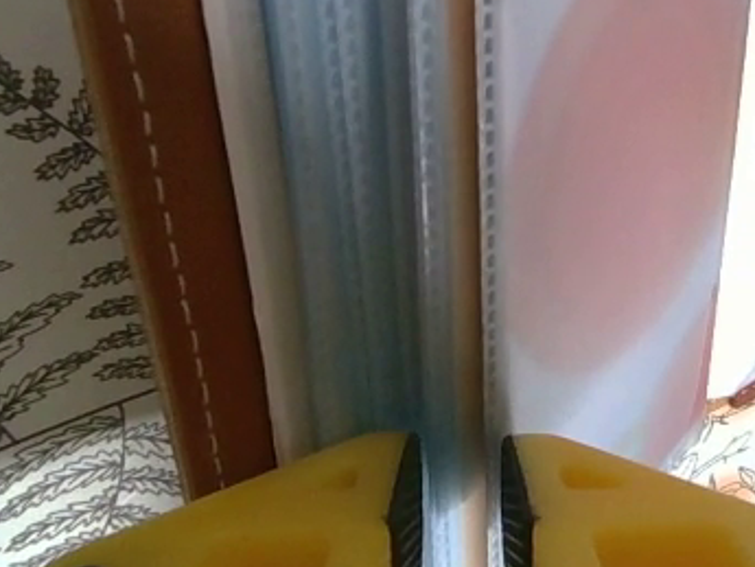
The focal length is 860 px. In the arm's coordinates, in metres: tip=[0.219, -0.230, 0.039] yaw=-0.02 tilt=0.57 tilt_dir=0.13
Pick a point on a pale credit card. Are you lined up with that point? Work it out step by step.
Pale credit card: pixel (616, 178)
Going straight down, the gripper lands at: (457, 464)
Error right in the image ≈ 0.023 m
Error up in the image ≈ 0.027 m
Image right, in the arm's axes = (cos(yaw), sin(yaw)) = (cos(-0.02), sin(-0.02)) = (1.000, -0.020)
Image up, in the arm's axes = (-sin(yaw), cos(yaw)) = (0.020, 1.000)
Move = error right × image right + error up × image up = 0.023 × (1.000, -0.020) + 0.027 × (0.020, 1.000) = (0.024, 0.027) m
Target = tip + move = (0.219, -0.230) + (0.024, 0.027) = (0.243, -0.203) m
Distance to move = √(0.024² + 0.027²) = 0.036 m
Lined up (within 0.02 m)? 0.036 ≥ 0.02, so no
